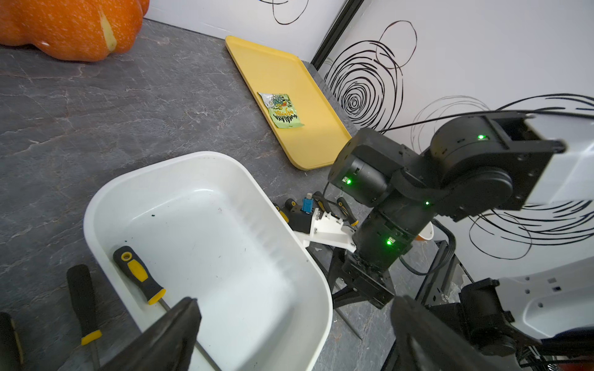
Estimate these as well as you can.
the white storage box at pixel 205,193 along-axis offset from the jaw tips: 0.193 m
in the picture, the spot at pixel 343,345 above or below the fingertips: Below
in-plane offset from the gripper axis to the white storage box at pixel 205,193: Left by 0.124 m, down by 0.049 m
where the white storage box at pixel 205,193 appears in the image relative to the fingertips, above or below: Above
